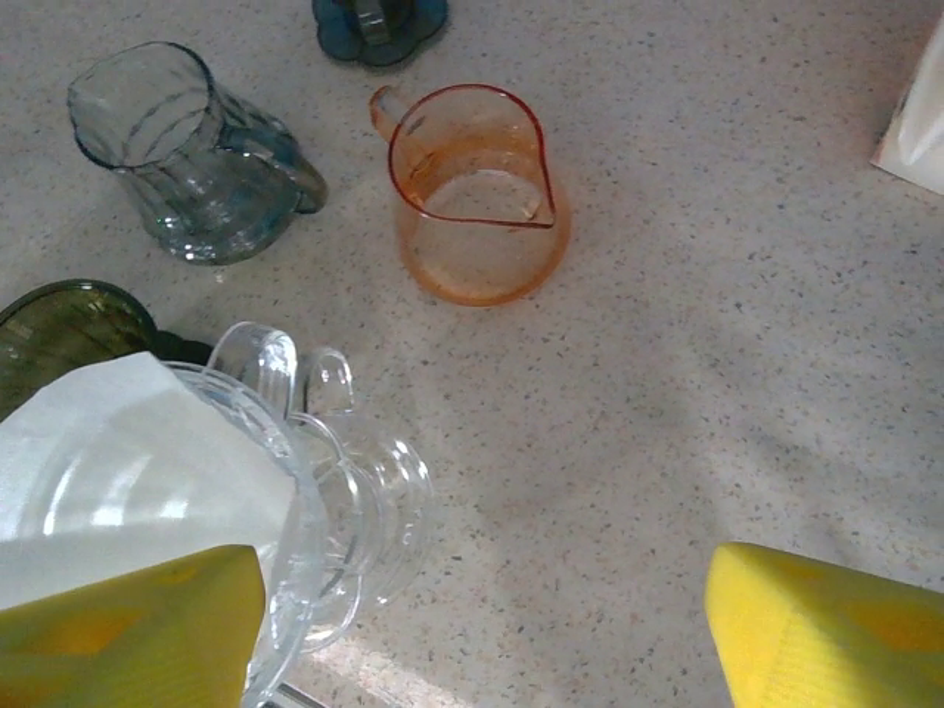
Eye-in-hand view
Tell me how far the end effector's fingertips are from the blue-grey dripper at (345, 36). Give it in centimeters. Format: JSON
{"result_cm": 40.6}
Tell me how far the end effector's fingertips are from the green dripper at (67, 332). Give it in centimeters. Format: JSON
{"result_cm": 30.2}
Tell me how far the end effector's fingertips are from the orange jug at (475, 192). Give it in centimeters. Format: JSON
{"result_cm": 30.3}
